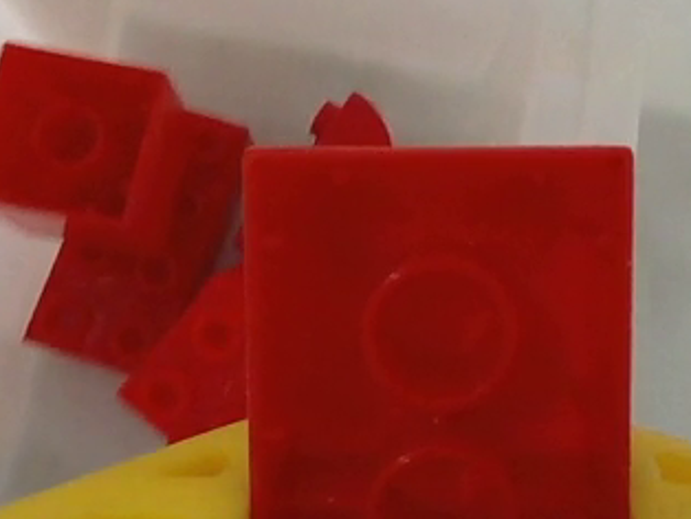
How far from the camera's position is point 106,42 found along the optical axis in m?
0.227

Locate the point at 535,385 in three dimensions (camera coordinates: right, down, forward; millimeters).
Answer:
(17, 11, 74)

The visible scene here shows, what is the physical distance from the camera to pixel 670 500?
0.238 ft

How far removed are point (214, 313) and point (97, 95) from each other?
0.047 m

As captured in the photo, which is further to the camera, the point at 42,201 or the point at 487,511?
the point at 42,201

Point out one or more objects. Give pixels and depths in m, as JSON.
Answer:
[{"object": "glossy red oblong brick", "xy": [439, 337], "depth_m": 0.074}]

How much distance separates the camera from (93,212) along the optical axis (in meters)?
0.165

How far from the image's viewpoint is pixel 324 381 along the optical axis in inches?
2.97

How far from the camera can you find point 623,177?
0.236ft

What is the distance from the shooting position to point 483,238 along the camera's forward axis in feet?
0.238

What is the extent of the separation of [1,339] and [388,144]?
9.6cm

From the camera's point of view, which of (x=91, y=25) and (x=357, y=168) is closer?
(x=357, y=168)

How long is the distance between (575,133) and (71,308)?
119 mm

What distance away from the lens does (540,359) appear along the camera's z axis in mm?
74

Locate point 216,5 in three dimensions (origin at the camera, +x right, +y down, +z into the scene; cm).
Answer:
(-3.0, -5.9, 20.0)

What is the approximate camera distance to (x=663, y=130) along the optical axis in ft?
0.750

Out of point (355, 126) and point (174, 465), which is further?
point (355, 126)

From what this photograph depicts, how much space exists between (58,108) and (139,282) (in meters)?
0.047
